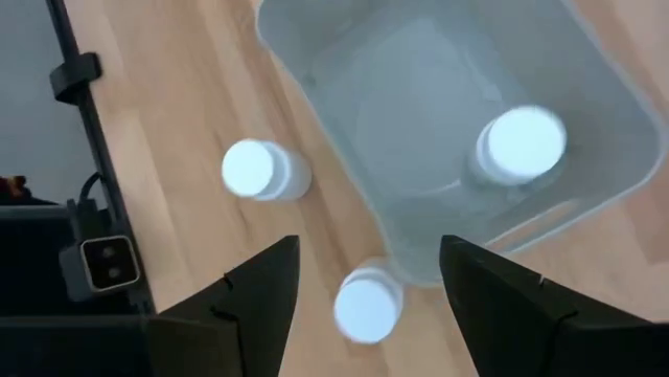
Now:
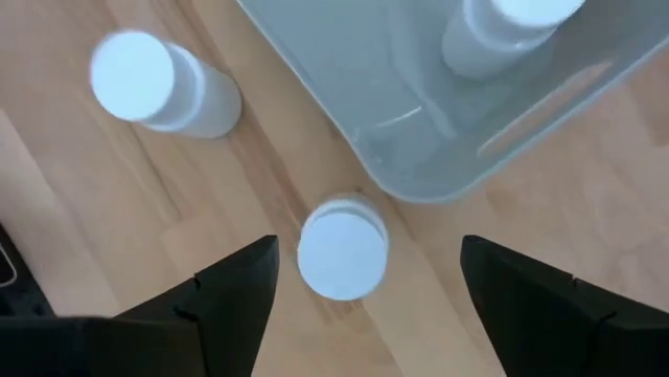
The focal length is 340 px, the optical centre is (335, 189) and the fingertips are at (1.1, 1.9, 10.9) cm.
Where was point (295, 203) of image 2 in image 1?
[341, 258]
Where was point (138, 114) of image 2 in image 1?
[251, 191]
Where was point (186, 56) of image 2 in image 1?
[280, 152]
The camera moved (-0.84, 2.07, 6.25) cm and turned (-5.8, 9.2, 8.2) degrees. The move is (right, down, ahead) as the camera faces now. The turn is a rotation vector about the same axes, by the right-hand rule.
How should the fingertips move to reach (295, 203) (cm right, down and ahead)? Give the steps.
In image 1: (341, 258)
Lens distortion: small
Corrected for the turn = (341, 258) rotated by (5.8, -9.2, -8.2) degrees = (294, 226)
Shift in y = 226 - 203 = 23 px
Pixels from centre = 226 - 189 = 37 px
Depth = (focal length * move down - pixels from centre * move ahead) / shift = (340 * 2.07 - 37 * 6.25) / 23 = (703.8 - 231.25) / 23 = 472.55 / 23 = 20.5 cm
Right of the camera = (x - centre x) * depth / focal length = (295 - 335) * 20.5 / 340 = -2.4 cm
Down from the camera = (y - centre y) * depth / focal length = (203 - 189) * 20.5 / 340 = 0.8 cm
Offset = (right, down, depth) - fingertips = (-2.4, 0.8, 20.5) - (1.1, 1.9, 10.9) = (-3.5, -1.1, 9.6) cm
Between the fingers? no
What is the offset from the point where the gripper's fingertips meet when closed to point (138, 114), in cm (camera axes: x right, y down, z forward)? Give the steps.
In image 1: (251, 191)
Lens distortion: small
Corrected for the turn = (251, 191) rotated by (5.8, -9.2, -8.2) degrees = (189, 172)
Shift in y = 172 - 114 = 58 px
Pixels from centre = 172 - 189 = -17 px
Depth = (focal length * move down - pixels from centre * move ahead) / shift = (340 * 2.07 - (-17) * 6.25) / 58 = (703.8 - (-106.25)) / 58 = 810.05 / 58 = 14.0 cm
Right of the camera = (x - centre x) * depth / focal length = (138 - 335) * 14.0 / 340 = -8.1 cm
Down from the camera = (y - centre y) * depth / focal length = (114 - 189) * 14.0 / 340 = -3.1 cm
Offset = (right, down, depth) - fingertips = (-8.1, -3.1, 14.0) - (1.1, 1.9, 10.9) = (-9.2, -5.0, 3.1) cm
Between the fingers? no
